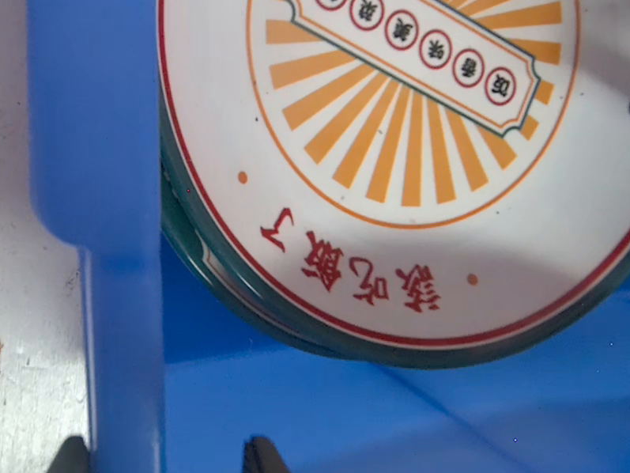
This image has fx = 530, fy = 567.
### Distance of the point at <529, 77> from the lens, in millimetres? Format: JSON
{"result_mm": 211}

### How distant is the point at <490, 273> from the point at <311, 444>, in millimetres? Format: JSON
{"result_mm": 89}

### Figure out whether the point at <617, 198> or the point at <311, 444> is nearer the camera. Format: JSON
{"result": "point at <311, 444>"}

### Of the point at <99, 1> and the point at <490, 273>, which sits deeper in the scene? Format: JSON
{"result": "point at <490, 273>"}

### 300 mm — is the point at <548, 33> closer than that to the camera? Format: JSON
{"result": true}

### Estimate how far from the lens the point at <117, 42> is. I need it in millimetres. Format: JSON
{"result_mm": 75}

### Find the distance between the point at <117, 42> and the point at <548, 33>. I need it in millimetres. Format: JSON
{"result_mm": 178}

